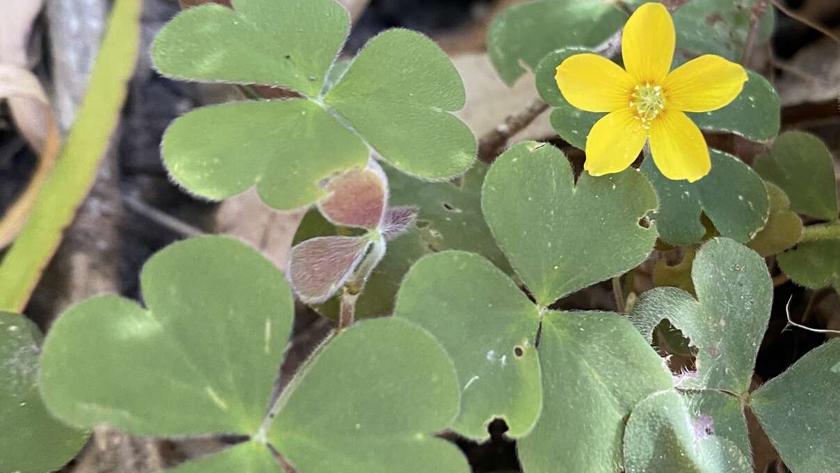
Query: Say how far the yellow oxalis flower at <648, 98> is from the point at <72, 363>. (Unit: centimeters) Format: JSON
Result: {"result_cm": 5.3}
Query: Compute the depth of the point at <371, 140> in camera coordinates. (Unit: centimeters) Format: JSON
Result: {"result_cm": 10.5}
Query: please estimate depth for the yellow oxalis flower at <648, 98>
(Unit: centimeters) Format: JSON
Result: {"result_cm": 10.7}
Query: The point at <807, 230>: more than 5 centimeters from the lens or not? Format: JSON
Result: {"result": true}
